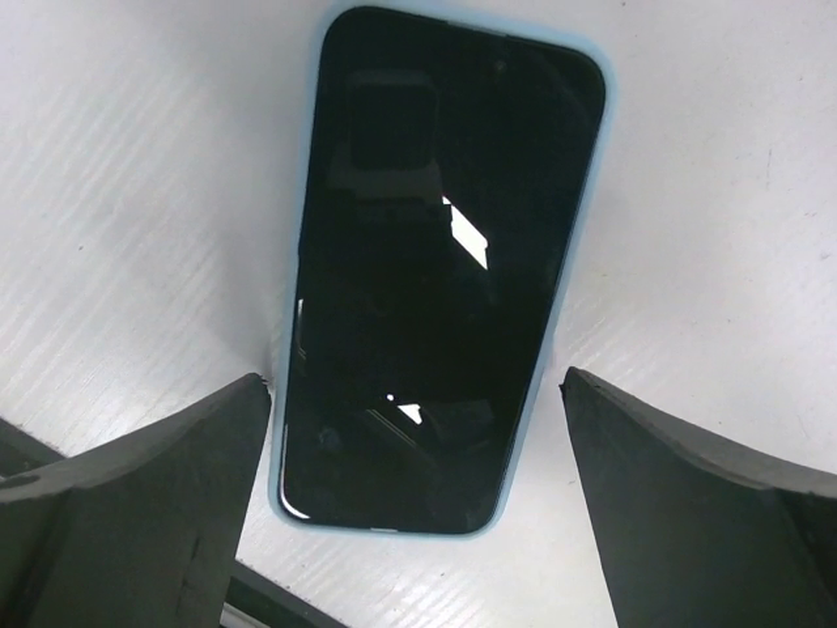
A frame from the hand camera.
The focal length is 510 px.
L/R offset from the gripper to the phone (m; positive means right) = 0.007
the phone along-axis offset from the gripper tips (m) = 0.020
